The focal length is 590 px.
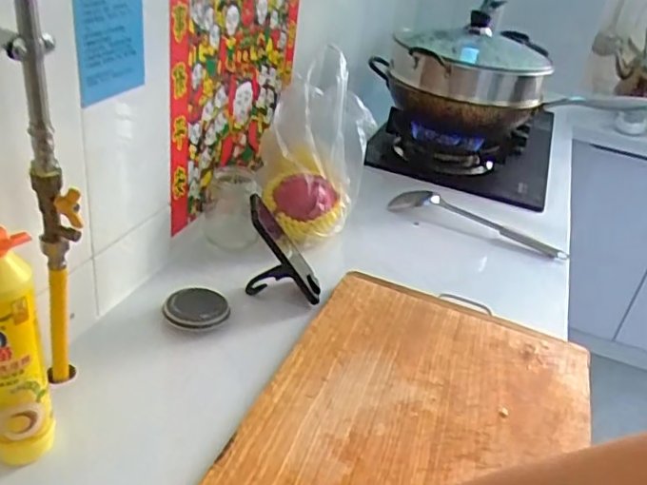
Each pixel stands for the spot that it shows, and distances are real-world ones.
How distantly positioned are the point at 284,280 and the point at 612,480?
55.1 centimetres

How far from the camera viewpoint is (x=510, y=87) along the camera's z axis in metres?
1.11

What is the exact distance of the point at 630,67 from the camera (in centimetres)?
184.2

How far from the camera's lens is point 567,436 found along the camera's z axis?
2.126 feet

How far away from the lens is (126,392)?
679 millimetres

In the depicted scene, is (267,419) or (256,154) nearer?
(267,419)

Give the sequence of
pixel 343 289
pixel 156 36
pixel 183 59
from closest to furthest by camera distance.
pixel 156 36
pixel 183 59
pixel 343 289

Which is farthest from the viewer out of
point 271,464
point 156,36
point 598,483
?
point 156,36

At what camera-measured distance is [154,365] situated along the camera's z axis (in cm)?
69.9

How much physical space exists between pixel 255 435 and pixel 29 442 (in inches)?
8.13

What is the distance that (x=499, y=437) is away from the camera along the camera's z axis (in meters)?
0.63

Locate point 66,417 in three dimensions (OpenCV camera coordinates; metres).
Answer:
(-0.277, 0.188, 0.639)

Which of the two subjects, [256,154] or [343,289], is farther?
[256,154]

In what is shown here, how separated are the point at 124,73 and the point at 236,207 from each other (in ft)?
0.95

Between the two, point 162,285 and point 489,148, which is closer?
point 162,285

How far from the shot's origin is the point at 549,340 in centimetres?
77.7

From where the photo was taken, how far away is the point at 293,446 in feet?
1.92

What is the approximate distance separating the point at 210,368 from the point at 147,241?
0.617 feet

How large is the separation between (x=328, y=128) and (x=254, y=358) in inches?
15.97

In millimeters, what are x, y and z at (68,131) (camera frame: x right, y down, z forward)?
(-264, -115, 615)

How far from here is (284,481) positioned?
21.66 inches

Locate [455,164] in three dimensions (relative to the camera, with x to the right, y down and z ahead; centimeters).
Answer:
(29.2, -17.2, 131.3)

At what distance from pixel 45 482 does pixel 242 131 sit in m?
0.57
